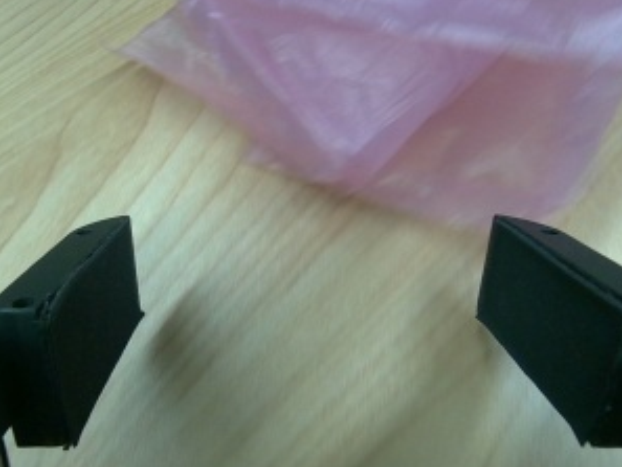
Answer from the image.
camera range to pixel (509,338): 8.7 centimetres
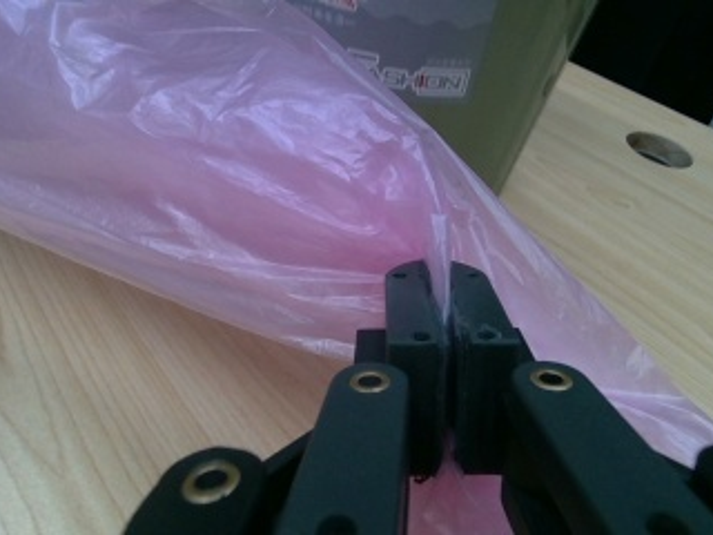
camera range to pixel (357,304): 12.2 centimetres
